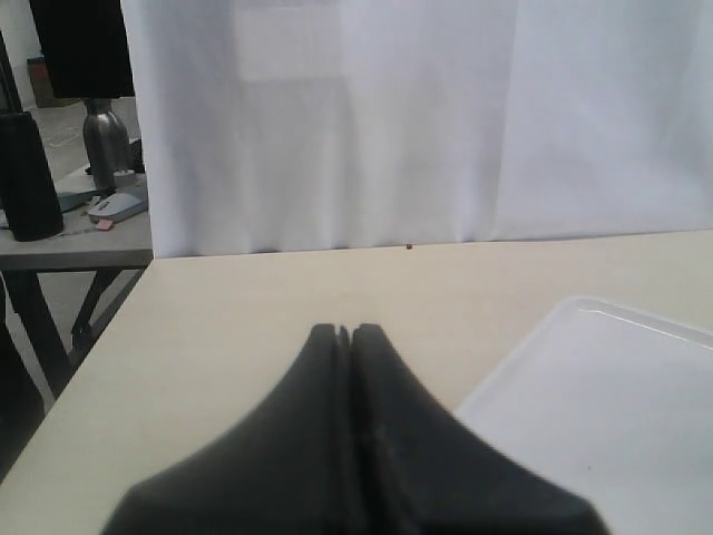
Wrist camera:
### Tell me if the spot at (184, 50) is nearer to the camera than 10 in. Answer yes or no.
no

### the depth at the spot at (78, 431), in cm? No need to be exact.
It's 43 cm away.

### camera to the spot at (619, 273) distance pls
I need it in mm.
Maybe 595 mm.

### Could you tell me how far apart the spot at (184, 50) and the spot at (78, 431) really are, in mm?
approx 391 mm

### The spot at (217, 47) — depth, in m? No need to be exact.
Maybe 0.59 m.

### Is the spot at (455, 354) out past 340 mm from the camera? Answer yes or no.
yes

